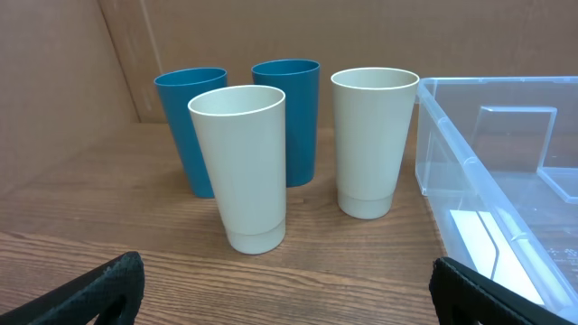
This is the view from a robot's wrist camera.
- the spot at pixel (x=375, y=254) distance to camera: 31.6 centimeters
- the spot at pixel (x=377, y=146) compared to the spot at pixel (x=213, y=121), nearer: the spot at pixel (x=213, y=121)
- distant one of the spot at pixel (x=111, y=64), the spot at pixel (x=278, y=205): the spot at pixel (x=111, y=64)
